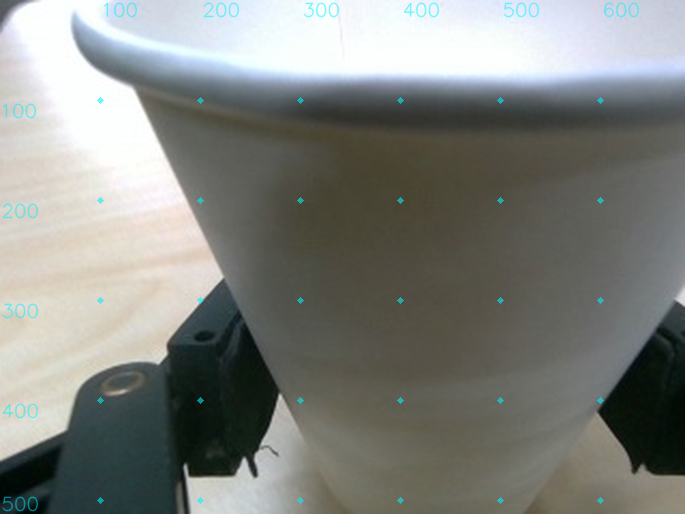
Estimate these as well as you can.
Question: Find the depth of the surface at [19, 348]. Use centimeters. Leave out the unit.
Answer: 14.9

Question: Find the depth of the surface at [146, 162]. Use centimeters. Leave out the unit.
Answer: 22.9

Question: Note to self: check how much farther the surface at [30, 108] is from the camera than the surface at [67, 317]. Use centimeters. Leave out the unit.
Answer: 13.3

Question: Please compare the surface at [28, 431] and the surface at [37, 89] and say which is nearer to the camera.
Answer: surface at [28, 431]

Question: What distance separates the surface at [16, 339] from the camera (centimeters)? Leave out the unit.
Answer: 15.1

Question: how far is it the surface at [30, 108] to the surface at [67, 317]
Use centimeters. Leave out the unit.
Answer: 19.7

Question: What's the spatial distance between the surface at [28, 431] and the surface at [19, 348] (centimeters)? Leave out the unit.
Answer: 3.8

